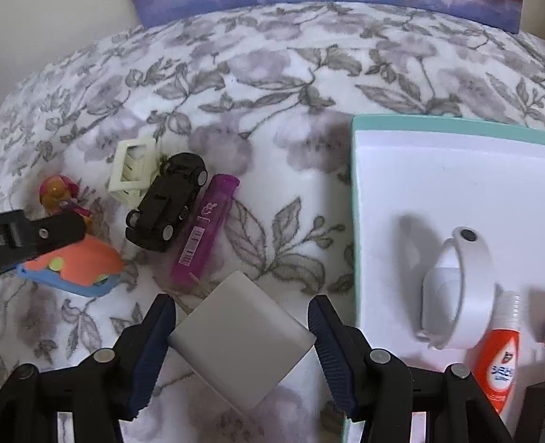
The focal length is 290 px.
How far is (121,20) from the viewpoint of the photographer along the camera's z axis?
392 millimetres

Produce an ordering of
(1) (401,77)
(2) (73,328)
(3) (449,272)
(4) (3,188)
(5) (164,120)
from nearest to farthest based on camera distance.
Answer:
1. (3) (449,272)
2. (2) (73,328)
3. (1) (401,77)
4. (5) (164,120)
5. (4) (3,188)

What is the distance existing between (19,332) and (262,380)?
0.26m

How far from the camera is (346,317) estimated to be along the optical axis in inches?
6.12

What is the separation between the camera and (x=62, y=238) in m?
0.12

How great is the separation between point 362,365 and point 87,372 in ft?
0.25

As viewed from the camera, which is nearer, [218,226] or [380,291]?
[380,291]

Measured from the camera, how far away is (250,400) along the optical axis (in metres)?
0.09

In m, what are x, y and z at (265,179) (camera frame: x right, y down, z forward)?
(-0.005, -0.030, 0.201)

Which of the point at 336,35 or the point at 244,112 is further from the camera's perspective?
the point at 336,35

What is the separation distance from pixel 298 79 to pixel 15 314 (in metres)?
0.36

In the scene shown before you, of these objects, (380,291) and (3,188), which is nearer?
(380,291)

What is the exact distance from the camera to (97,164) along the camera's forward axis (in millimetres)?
244

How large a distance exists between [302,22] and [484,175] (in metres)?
0.26

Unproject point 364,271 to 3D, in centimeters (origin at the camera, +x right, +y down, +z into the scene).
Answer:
(5.4, 2.9, 16.2)

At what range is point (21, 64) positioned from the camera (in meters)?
0.44

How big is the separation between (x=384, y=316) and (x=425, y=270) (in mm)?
37

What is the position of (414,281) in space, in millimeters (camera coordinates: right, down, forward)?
(84, 34, 153)

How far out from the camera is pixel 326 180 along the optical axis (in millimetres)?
193

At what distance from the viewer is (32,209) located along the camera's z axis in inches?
9.45

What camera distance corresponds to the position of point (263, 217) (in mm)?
190

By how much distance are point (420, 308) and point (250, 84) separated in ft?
0.74

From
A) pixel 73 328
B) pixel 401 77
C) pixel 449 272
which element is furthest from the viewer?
pixel 401 77
